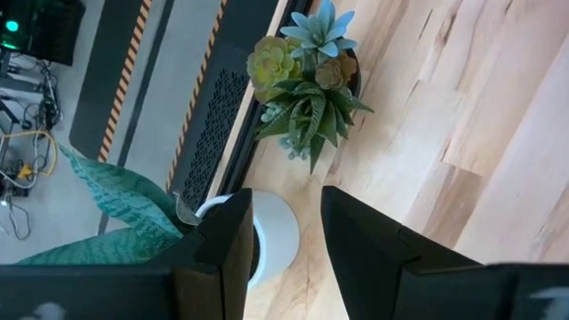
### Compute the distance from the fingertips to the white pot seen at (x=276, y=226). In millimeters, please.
225 millimetres.

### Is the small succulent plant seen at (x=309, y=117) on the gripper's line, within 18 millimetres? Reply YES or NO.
NO.

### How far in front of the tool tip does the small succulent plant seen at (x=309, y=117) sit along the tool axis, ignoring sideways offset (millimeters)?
146 millimetres.

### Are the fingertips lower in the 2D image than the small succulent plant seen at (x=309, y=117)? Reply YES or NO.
YES.

